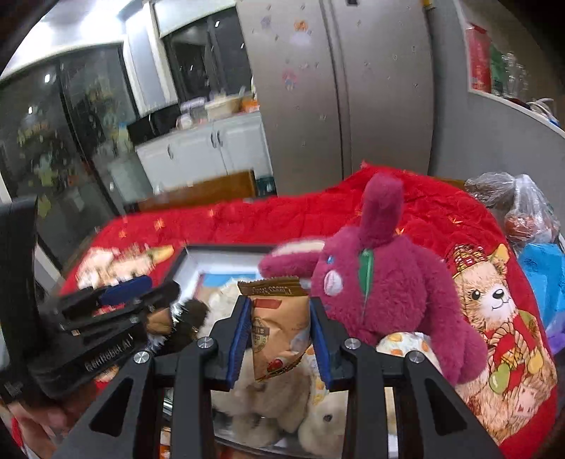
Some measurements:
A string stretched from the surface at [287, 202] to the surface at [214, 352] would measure 33.6 centimetres.
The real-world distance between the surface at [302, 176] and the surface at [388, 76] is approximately 72.8 centimetres.
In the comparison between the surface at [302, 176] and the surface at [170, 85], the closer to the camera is the surface at [302, 176].
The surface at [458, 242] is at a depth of 22.6 centimetres.
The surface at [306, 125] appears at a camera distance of 95.6 centimetres.
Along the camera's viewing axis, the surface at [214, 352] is 7.1 centimetres out.
